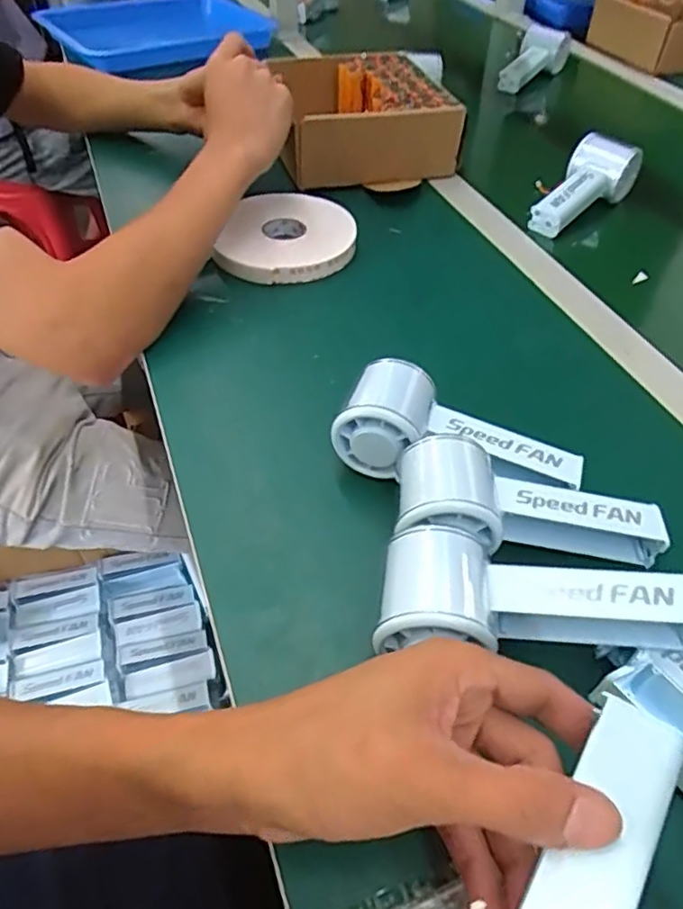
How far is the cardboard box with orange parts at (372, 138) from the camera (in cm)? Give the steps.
Edge pixels: (293, 120), (466, 120)
Physical size: about 19.8 cm
Apparent size = 466 - 293 = 173 px
Focal length: about 630 px
Distance from the camera = focal length * physical size / apparent size = 630 * 19.8 / 173 = 72.1 cm
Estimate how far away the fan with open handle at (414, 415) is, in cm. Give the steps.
Edge pixels: (364, 370), (579, 488)
Physical size: about 15.5 cm
Apparent size = sqrt((579 - 364)^2 + (488 - 370)^2) = 245 px
Distance from the camera = focal length * physical size / apparent size = 630 * 15.5 / 245 = 39.9 cm
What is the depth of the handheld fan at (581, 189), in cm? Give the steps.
Edge pixels: (621, 142), (549, 239)
Physical size: about 12.6 cm
Apparent size = sqrt((621 - 549)^2 + (239 - 142)^2) = 121 px
Distance from the camera = focal length * physical size / apparent size = 630 * 12.6 / 121 = 65.6 cm
